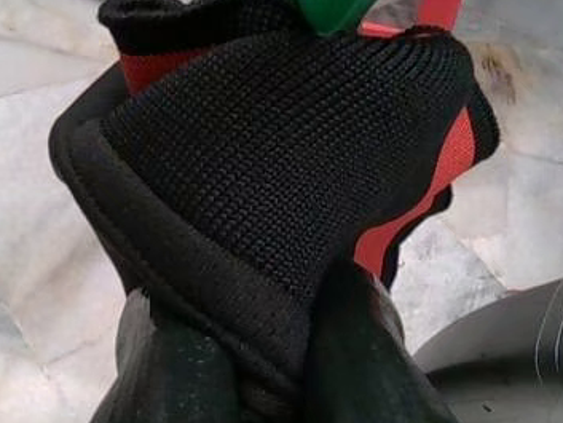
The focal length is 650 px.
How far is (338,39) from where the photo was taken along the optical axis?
0.253ft

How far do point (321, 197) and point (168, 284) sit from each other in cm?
2.0

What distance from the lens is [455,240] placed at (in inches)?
41.30

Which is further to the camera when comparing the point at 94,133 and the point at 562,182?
the point at 562,182

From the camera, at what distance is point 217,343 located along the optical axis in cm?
6.7

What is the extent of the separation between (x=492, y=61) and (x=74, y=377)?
950mm

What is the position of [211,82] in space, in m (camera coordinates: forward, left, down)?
(0.074, 0.008, -0.015)

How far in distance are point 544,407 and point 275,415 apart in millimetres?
350

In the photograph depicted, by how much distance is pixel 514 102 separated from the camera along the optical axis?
1231mm

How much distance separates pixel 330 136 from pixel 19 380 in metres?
0.875

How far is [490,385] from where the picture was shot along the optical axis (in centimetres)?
39.7

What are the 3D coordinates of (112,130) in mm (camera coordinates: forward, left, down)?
(77, 21, -10)

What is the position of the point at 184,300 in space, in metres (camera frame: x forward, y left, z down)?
(0.068, 0.010, 0.010)

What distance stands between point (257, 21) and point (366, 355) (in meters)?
0.040

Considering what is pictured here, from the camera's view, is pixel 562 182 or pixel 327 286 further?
pixel 562 182

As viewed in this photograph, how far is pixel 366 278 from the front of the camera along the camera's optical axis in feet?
0.265

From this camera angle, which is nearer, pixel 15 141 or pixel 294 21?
pixel 294 21

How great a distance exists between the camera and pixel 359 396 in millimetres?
60

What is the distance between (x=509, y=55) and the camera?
4.266 ft

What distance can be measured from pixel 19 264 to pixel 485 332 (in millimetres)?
732

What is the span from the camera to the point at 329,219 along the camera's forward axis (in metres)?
0.076
